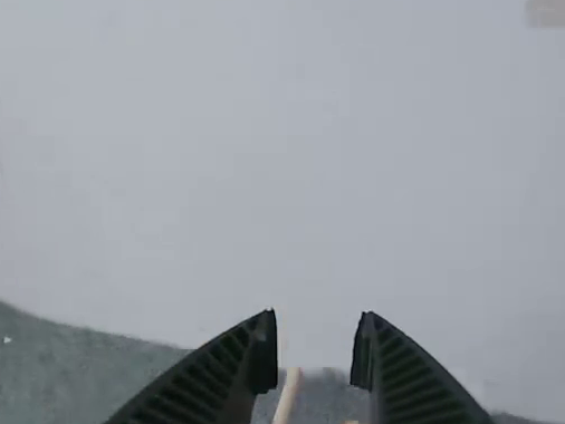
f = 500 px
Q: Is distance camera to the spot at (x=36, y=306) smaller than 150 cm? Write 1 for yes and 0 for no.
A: 1
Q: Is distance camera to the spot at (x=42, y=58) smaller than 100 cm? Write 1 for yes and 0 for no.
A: 1
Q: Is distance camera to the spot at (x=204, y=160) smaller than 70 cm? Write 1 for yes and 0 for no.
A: 1
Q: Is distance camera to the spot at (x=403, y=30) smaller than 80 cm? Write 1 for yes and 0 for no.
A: 1
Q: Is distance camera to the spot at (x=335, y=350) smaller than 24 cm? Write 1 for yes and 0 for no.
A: 0
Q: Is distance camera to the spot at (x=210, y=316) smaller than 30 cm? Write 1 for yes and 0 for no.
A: 0
